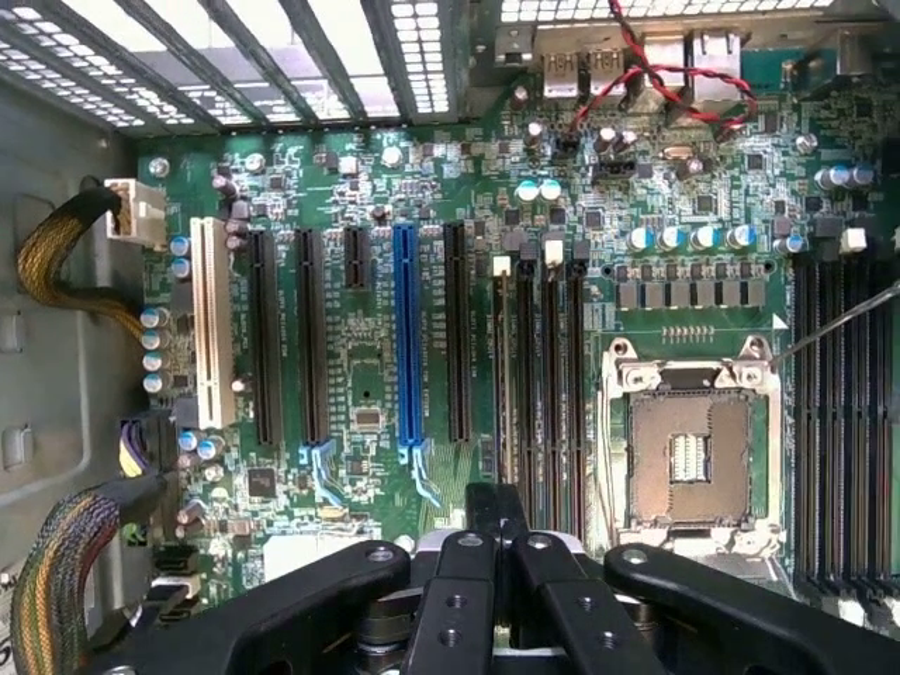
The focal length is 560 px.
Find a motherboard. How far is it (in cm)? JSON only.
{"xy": [395, 317], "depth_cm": 22.7}
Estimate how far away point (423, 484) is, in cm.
22.8
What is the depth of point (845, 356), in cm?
22.6
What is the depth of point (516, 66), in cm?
21.8
